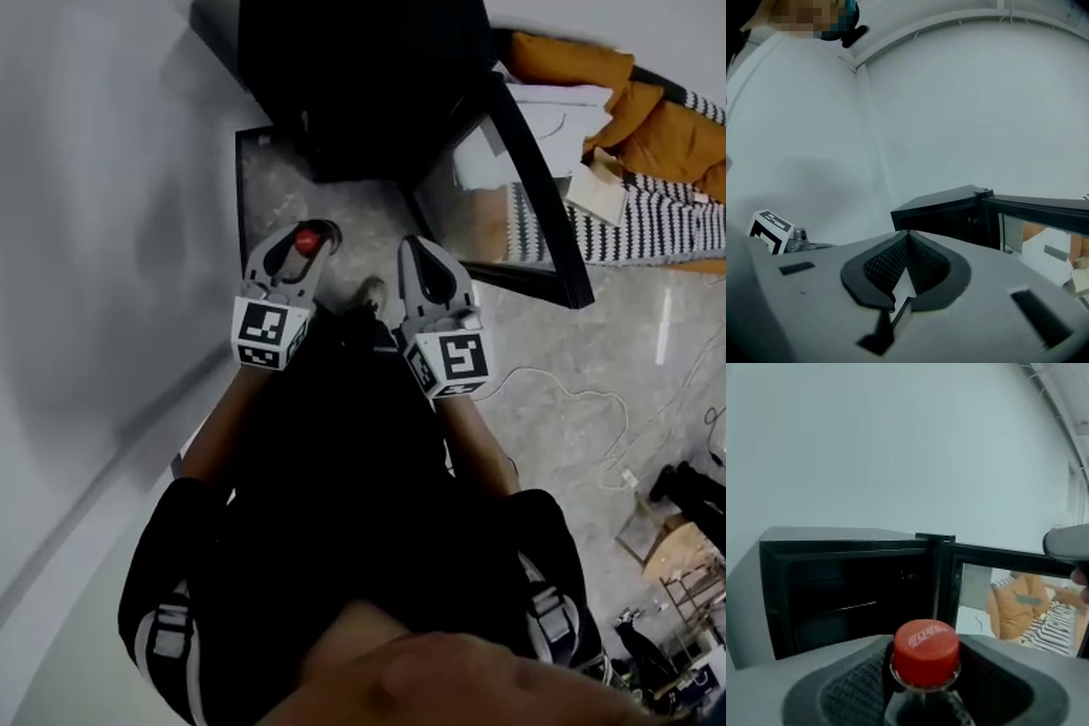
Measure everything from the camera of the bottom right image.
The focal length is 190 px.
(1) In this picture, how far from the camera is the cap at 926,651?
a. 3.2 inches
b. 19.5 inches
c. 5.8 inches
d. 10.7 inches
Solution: a. 3.2 inches
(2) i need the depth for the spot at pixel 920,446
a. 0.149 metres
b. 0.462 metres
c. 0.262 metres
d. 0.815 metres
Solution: d. 0.815 metres
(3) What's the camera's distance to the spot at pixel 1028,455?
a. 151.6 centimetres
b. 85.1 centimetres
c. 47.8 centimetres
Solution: a. 151.6 centimetres
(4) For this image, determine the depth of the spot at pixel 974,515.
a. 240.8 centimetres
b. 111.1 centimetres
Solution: b. 111.1 centimetres
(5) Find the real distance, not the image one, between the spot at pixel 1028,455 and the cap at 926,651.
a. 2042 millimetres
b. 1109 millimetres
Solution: a. 2042 millimetres
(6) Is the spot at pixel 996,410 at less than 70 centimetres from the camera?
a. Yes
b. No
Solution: b. No
